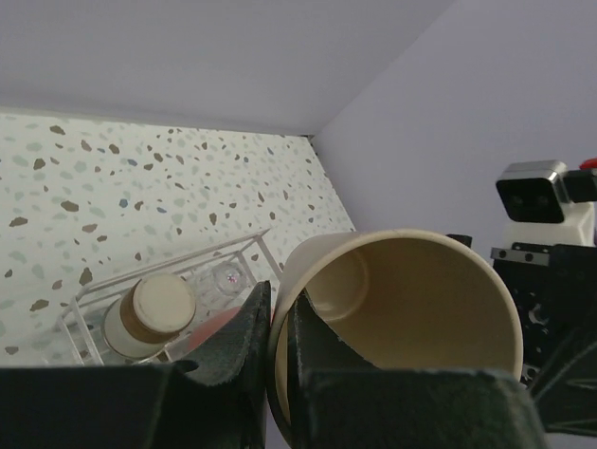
closest to cam between pixel 140,226 and pixel 206,289?
pixel 206,289

If you measured straight from pixel 582,386 to pixel 572,150 with a ruler, what would you get in inches? Digits only.
25.2

For my depth test, please say which of pixel 293,148 and pixel 572,150 is the farther object.
pixel 293,148

